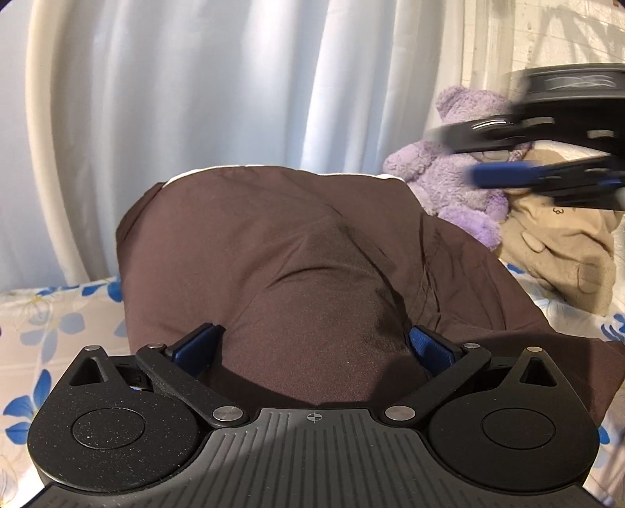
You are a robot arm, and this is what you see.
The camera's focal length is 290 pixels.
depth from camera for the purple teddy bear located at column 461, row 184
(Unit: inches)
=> 20.3
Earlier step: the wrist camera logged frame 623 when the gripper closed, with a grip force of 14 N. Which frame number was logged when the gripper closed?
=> Frame 623 was logged when the gripper closed.
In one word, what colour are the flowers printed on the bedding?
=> Blue
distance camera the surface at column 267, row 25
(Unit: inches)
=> 14.5
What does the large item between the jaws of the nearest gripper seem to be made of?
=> It seems to be made of soft woven fabric.
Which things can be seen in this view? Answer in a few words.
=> Brown cloth item, two soft toys, floral bedding, pale curtain, two grippers
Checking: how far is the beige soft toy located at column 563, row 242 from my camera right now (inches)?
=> 15.2
